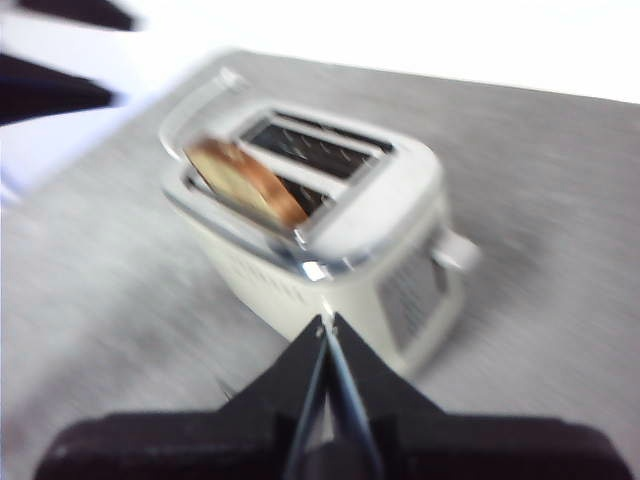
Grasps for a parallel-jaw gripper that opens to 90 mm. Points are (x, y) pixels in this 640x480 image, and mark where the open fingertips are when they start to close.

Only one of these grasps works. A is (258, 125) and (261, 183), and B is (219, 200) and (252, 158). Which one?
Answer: B

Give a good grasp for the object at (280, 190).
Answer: [[224, 212], [244, 146]]

